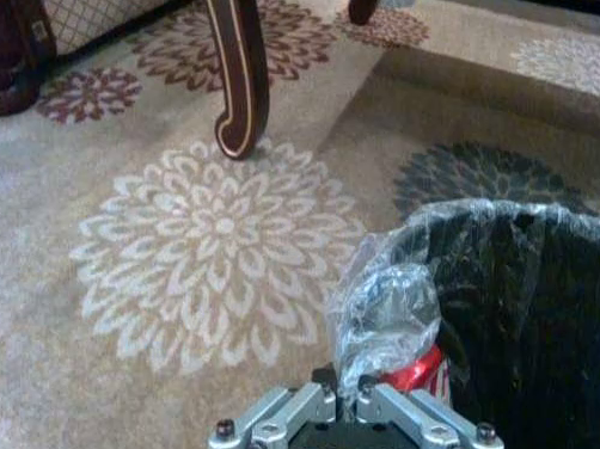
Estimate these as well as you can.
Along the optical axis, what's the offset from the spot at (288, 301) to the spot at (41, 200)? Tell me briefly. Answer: Approximately 144 mm.
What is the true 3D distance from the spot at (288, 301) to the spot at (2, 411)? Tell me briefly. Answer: Estimated: 355 mm.
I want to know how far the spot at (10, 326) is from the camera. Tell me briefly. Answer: Roughly 540 mm from the viewpoint.
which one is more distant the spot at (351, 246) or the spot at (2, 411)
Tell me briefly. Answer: Probably the spot at (351, 246).
